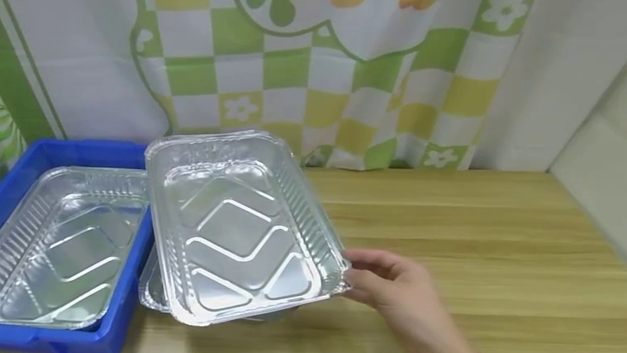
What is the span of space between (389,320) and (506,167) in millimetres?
540

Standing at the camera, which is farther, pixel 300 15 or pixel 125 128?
pixel 125 128

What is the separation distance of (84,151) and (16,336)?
36.0 cm

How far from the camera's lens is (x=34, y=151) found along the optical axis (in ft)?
1.95

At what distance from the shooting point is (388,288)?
1.323 ft

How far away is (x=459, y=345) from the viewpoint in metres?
0.38

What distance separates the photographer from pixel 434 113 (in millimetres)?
748

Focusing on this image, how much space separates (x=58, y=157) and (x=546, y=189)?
2.847 ft

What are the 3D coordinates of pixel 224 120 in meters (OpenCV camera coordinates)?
(-0.152, -0.106, 0.677)

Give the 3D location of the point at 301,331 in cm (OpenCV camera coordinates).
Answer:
(-1.5, 22.0, 50.2)

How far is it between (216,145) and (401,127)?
1.146 ft

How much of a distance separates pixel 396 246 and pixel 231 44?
1.359 ft

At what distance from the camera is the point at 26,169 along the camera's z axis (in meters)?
0.57

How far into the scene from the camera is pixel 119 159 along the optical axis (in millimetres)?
633

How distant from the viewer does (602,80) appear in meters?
0.72

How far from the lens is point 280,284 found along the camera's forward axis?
47.6cm

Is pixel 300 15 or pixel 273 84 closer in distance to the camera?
pixel 300 15

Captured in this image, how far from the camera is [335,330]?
513 mm

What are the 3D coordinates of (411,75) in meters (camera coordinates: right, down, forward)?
(0.150, -0.176, 0.684)

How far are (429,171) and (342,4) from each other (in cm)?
37.0
